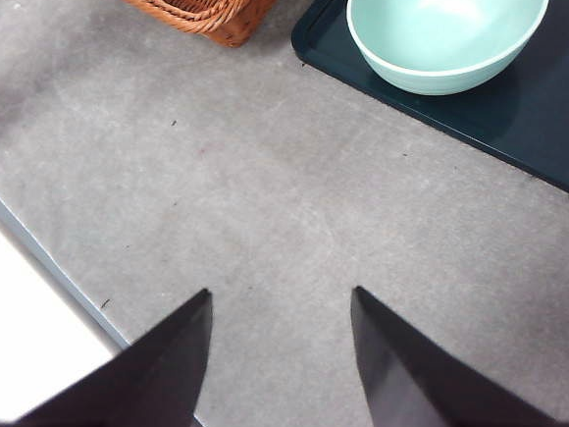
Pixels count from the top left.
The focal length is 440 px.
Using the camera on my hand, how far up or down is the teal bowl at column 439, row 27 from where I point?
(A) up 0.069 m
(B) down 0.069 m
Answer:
A
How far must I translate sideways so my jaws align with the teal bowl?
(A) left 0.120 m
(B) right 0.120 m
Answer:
B
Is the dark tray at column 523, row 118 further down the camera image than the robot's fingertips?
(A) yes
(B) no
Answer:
B
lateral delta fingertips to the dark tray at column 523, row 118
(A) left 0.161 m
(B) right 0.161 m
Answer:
B
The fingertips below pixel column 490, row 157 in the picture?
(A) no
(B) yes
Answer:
B
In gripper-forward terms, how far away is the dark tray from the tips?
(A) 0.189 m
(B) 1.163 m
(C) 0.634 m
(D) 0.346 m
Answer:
A
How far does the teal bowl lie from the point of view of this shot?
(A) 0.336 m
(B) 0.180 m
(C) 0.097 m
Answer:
A
